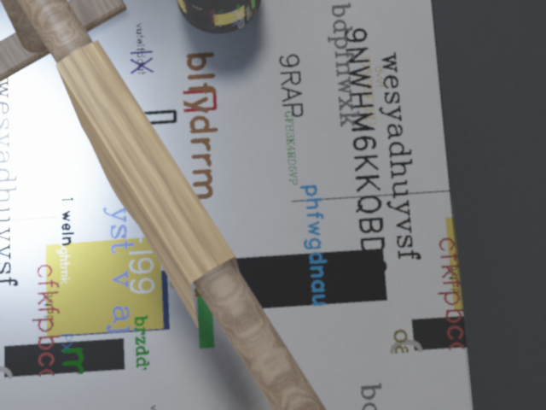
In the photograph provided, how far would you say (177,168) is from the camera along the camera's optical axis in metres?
0.984

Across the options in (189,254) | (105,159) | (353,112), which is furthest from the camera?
(353,112)

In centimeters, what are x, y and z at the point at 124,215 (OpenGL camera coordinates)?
(-12.4, -0.9, -130.0)

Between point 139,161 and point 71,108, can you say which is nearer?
point 139,161

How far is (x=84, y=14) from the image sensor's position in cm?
134.0

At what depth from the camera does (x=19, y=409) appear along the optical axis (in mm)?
1256

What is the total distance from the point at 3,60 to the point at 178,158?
173 millimetres

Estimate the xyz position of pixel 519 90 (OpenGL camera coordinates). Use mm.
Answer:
(325, 150, -2061)

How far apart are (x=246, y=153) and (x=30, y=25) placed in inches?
8.13

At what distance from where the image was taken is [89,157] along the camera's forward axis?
1.316 metres

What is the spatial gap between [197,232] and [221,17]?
378 millimetres

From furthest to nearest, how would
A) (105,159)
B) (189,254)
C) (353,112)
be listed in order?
(353,112) > (105,159) > (189,254)

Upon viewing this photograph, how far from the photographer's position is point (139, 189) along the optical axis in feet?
3.217

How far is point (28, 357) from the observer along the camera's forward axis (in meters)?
1.268

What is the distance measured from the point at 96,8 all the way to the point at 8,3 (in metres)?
0.121

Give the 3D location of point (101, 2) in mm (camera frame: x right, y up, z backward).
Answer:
(-147, 174, -1343)

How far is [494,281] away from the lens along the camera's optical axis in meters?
1.988

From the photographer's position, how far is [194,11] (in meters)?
1.304

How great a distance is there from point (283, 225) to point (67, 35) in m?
0.338

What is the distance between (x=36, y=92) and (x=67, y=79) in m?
0.338

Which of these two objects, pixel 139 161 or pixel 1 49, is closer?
pixel 139 161

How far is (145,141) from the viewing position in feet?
3.243

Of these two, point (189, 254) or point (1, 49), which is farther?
point (1, 49)
